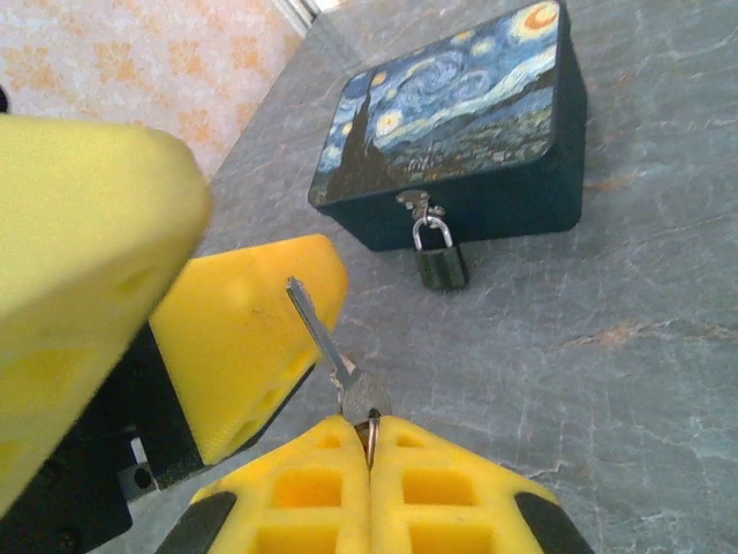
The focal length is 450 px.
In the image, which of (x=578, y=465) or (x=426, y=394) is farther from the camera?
(x=426, y=394)

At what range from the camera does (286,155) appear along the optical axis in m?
0.53

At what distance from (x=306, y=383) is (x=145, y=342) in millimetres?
240

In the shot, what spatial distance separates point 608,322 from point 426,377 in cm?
11.3

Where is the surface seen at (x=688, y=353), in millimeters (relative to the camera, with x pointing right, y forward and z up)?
(152, 216, -39)

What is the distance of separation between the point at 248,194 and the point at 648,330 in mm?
443

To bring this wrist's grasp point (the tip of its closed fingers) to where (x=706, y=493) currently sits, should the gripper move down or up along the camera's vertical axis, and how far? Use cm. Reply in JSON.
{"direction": "down", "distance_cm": 5.8}

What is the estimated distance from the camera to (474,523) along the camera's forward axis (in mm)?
58

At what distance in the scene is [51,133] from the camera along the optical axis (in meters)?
0.05

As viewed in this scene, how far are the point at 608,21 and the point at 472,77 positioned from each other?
0.487 feet

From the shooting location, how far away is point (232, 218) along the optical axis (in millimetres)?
536

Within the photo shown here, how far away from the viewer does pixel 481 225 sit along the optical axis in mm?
296

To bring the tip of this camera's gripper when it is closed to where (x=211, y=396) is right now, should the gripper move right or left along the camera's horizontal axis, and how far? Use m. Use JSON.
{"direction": "left", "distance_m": 0.044}

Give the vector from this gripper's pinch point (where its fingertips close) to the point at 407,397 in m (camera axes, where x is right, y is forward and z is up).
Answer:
(0.022, 0.199, -0.045)

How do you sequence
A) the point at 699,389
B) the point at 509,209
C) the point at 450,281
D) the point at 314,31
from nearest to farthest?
the point at 699,389, the point at 509,209, the point at 450,281, the point at 314,31

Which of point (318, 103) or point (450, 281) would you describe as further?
point (318, 103)

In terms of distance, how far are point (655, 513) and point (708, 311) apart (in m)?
0.10

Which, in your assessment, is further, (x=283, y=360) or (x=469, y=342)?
(x=469, y=342)

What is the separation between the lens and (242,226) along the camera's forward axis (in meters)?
0.51

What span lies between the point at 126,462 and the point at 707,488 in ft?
0.73

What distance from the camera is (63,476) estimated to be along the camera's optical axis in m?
0.10

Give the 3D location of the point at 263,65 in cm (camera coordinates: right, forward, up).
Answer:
(-17.5, 71.3, 33.0)

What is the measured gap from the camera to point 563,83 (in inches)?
9.73

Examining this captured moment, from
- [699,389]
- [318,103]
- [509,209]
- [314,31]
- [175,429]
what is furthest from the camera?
[314,31]

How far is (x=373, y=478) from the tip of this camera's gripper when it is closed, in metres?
0.03

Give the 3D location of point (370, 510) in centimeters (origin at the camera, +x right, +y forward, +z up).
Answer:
(0.0, 6.1, -3.2)

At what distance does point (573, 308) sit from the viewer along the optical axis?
257 millimetres
